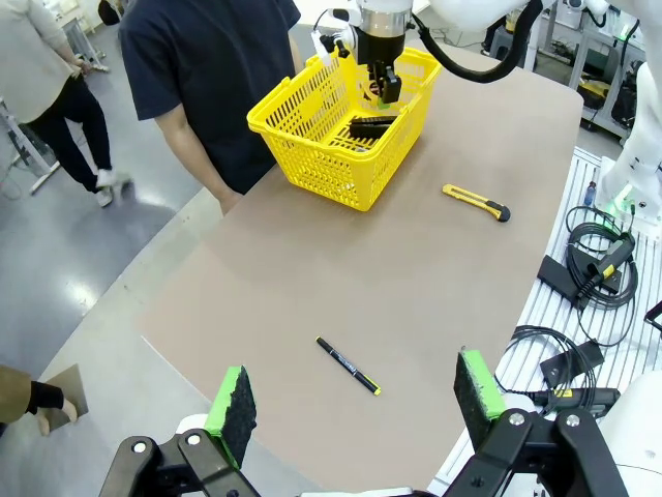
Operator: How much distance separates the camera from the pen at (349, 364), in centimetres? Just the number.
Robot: 56.6
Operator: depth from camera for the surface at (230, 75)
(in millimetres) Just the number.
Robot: 752
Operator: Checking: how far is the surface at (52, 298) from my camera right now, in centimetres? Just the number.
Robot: 182.1
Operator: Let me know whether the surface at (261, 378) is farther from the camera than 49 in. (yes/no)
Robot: no
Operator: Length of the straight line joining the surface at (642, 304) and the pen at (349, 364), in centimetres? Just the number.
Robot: 73.6
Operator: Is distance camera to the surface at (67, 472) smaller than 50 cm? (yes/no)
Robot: no
